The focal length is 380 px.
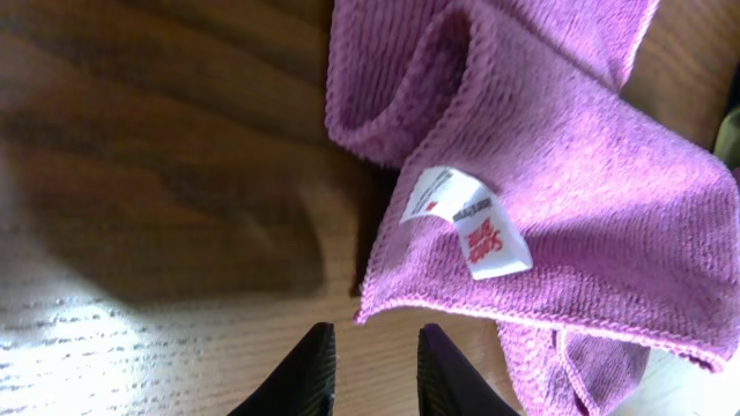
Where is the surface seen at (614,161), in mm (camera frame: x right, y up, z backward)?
(68, 13, -105)

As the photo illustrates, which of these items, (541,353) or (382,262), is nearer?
(382,262)

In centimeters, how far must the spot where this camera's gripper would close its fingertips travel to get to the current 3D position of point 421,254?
2.9

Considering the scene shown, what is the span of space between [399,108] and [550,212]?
0.065 meters

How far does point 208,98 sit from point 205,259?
36 mm

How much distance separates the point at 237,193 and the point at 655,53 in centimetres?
17.8

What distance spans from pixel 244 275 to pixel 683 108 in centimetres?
22.7

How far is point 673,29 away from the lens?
0.517 feet

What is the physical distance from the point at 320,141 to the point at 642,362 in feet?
0.766

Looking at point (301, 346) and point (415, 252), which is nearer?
point (301, 346)

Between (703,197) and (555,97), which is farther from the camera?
(703,197)

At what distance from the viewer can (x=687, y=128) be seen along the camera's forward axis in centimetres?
20.4

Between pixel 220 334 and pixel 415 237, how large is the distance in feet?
0.186

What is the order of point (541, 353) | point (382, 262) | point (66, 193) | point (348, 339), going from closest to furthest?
1. point (66, 193)
2. point (382, 262)
3. point (348, 339)
4. point (541, 353)

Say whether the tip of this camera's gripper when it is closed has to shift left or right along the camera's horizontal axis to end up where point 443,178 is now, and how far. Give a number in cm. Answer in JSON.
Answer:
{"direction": "right", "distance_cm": 1.7}

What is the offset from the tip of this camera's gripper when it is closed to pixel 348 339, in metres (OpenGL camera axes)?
(-0.007, -0.009, -0.027)

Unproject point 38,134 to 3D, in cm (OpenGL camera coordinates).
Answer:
(-5.6, 1.2, -6.2)

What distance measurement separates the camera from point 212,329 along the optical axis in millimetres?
94

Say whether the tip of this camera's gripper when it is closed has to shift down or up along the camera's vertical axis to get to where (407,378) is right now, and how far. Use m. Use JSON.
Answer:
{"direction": "down", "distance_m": 0.034}

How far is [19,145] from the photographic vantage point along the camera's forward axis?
0.202 feet

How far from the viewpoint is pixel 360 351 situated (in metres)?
0.128

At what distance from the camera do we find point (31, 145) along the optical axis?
6.2cm

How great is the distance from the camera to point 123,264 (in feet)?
0.252

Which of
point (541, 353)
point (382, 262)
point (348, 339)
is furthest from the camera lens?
point (541, 353)

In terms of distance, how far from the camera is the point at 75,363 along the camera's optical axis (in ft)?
0.260

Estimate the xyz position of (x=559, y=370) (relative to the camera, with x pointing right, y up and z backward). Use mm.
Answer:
(91, -79, -182)

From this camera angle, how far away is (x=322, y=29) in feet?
0.265
